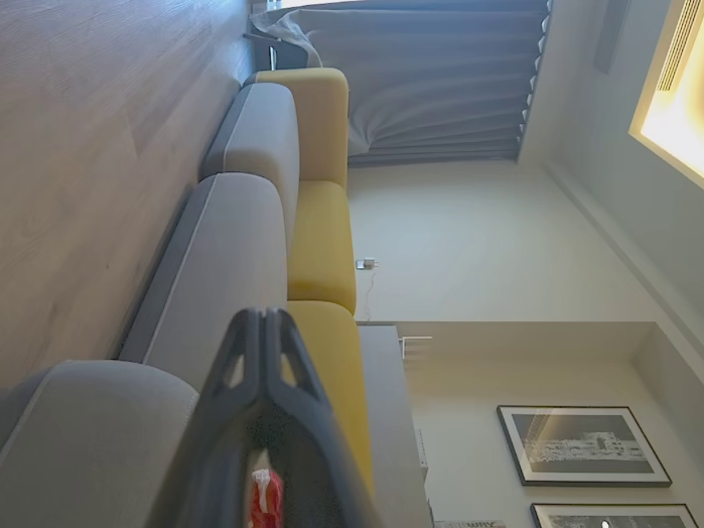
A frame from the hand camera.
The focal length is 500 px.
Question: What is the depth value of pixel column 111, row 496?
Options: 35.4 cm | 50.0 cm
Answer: 50.0 cm

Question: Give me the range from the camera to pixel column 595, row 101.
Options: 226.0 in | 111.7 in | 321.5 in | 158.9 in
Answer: 158.9 in

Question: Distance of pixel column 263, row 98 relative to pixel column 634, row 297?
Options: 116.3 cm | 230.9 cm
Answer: 230.9 cm

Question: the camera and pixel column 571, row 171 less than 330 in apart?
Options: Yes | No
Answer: Yes

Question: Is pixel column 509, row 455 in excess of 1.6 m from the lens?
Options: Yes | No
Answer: Yes

